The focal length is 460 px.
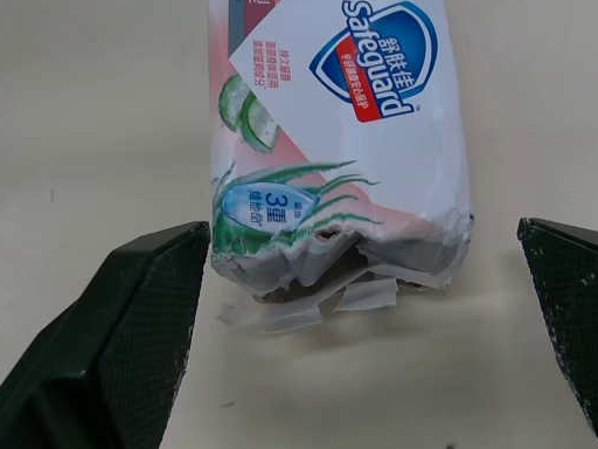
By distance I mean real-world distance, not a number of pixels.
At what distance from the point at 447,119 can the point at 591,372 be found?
5.3cm

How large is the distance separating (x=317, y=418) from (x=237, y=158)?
0.191 ft

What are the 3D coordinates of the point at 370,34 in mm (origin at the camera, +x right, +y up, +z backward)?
(16, 42, -99)

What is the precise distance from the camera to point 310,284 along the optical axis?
0.097 metres

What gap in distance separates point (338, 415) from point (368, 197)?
1.95 inches

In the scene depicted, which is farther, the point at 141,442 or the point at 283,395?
the point at 283,395

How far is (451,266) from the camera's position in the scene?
3.56 inches

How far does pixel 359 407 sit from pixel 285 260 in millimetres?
40

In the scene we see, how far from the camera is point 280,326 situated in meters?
0.107

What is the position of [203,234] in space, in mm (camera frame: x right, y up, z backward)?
(-20, -2, -99)

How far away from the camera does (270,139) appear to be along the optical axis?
9.2 centimetres

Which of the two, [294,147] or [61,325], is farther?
[294,147]

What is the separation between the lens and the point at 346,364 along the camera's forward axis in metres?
0.104

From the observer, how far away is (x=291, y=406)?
101 mm

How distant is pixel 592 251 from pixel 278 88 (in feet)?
0.220

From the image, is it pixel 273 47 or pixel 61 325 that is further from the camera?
pixel 273 47

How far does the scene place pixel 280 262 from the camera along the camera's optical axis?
8.6cm

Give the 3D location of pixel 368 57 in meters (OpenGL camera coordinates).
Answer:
(0.015, 0.036, -0.097)

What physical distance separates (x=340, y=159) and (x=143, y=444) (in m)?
0.058

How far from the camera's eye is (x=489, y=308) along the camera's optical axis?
0.337 ft

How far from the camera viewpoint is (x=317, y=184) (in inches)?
3.42
